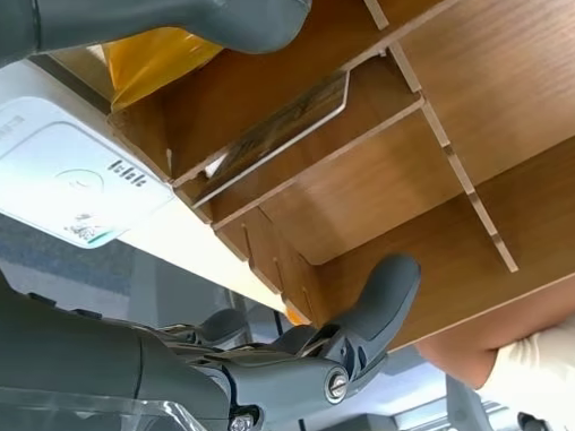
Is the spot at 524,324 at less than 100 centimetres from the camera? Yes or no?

yes

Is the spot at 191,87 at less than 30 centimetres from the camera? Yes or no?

yes

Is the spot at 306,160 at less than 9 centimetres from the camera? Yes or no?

no

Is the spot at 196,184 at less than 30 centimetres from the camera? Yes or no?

yes

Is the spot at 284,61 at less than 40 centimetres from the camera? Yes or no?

yes

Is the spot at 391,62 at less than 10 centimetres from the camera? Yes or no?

no

